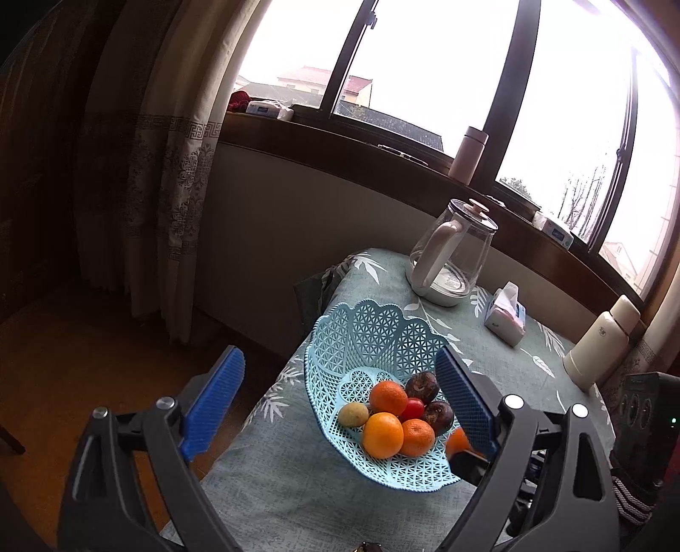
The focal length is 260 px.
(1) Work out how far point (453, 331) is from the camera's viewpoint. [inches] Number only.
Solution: 16.6
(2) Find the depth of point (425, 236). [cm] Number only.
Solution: 53.6
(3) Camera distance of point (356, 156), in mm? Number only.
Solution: 646
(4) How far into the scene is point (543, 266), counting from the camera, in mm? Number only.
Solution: 600
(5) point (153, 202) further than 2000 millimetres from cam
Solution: No
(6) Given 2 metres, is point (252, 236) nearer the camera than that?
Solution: Yes
